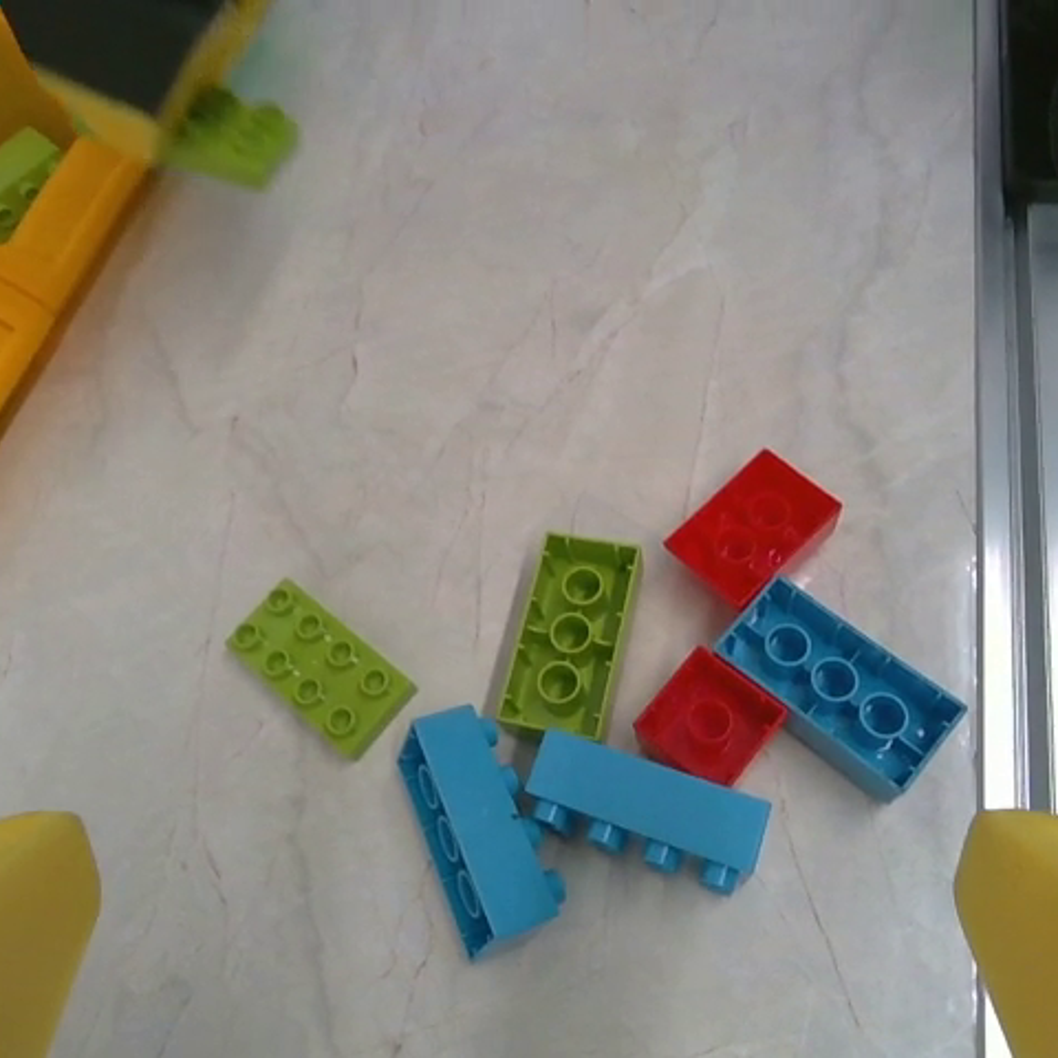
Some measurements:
Prompt: If the gripper drifted off the blue brick at pixel (876, 717) and ended up over the shorter lime green brick at pixel (322, 671), which way did it drift, left or right?
Options: left | right
Response: left

Prompt: Which way in the image should the blue brick at pixel (876, 717) be dragged so it ends up nearer the shorter lime green brick at pixel (322, 671), left or right?
Options: left | right
Response: left

